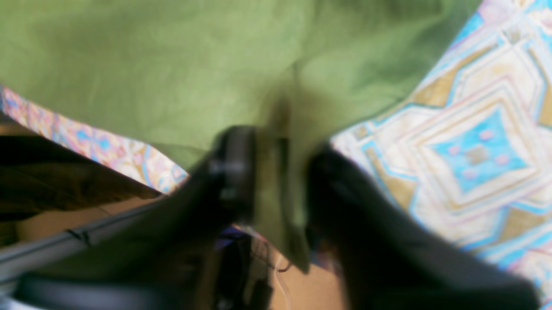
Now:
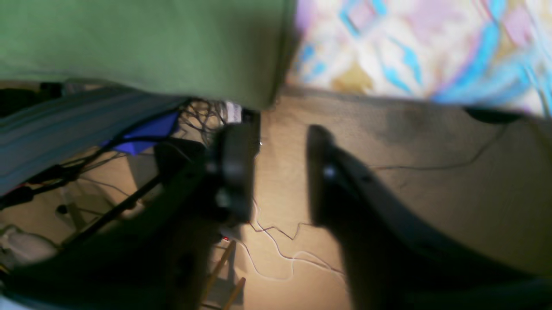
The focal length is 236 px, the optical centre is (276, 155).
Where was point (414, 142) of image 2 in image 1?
hidden
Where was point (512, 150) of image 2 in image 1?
out of view
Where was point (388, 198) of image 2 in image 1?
on the gripper
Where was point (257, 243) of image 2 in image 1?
out of view
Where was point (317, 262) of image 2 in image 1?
out of view
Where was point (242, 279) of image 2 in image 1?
out of view
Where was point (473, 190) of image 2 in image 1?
out of view
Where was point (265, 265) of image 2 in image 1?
out of view
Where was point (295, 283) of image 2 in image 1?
out of view
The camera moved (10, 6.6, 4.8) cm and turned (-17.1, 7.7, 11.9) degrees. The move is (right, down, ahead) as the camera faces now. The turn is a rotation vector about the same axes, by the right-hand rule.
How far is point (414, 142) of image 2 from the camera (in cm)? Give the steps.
Same point in image 1: hidden, so can't triangulate
Estimated depth ≈ 81.4 cm
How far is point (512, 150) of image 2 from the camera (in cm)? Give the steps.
Same point in image 1: out of view, so can't triangulate
Estimated depth ≈ 75.1 cm
